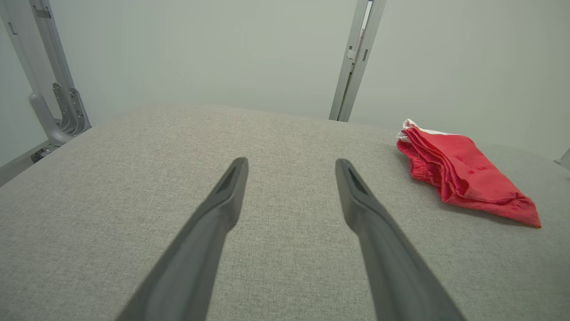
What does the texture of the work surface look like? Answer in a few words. Finely speckled, like woven fabric
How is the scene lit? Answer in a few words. Bright, even, soft light
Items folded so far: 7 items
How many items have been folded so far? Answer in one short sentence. So far, 7 items have been folded.
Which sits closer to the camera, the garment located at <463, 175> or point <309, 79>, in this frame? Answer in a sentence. Pretty sure it's the garment located at <463, 175>.
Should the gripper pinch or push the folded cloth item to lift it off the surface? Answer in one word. Pinch
